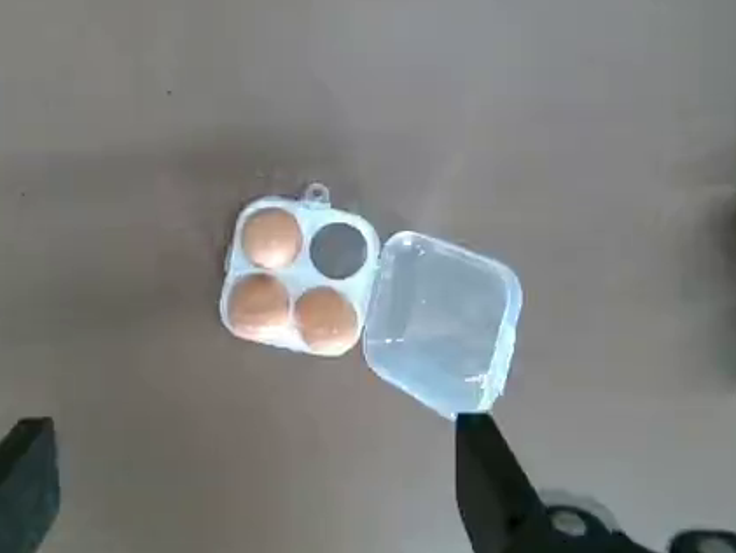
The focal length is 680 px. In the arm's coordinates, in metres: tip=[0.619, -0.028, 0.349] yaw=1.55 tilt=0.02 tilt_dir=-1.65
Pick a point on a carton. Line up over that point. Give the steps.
Carton: pixel (368, 298)
Spot straight below the gripper: (299, 208)
Error right in the image ≈ 0.046 m
Error up in the image ≈ -0.058 m
Image right, in the arm's axes = (cos(yaw), sin(yaw)) = (cos(1.55), sin(1.55)) = (0.021, 1.000)
Image up, in the arm's axes = (-sin(yaw), cos(yaw)) = (-1.000, 0.021)
Move = error right · image right + error up · image up = 0.046 · (0.021, 1.000) + (-0.058) · (-1.000, 0.021) = (0.059, 0.045) m
New position = tip + move = (0.619, -0.028) + (0.059, 0.045) = (0.678, 0.017) m
Length of the move = √(0.059² + 0.045²) = 0.074 m
Lined up before the move (within 0.02 m)? 0.074 ≥ 0.02, so no
